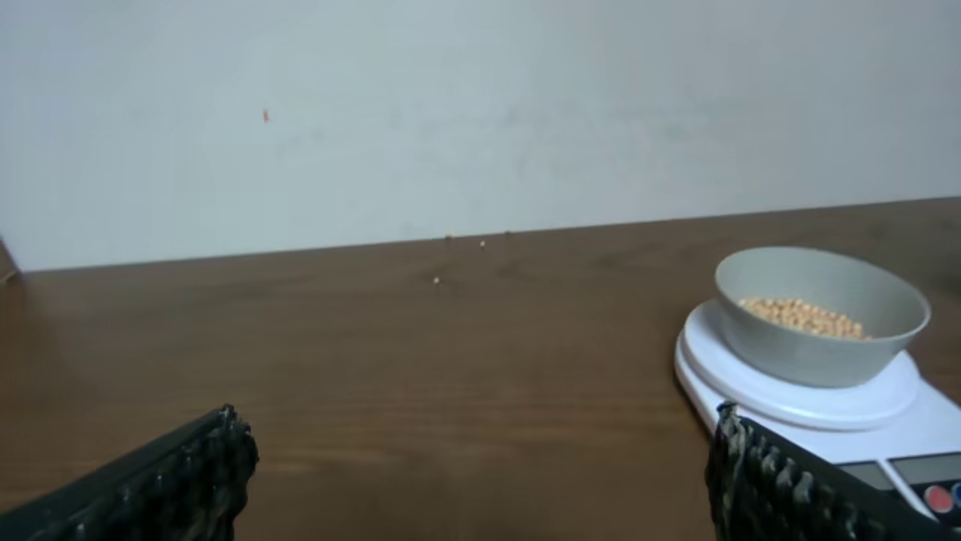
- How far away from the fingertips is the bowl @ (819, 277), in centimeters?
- 36.3 centimeters
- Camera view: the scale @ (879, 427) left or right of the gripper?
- right
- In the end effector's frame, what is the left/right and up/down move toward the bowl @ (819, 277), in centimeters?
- right: 24.8 centimeters, down: 8.9 centimeters
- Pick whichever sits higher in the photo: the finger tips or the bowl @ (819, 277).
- the bowl @ (819, 277)
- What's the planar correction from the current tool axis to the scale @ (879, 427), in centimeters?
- right: 23.6 centimeters, down: 13.8 centimeters
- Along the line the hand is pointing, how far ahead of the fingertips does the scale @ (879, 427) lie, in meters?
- 0.148 meters
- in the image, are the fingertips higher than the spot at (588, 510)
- yes
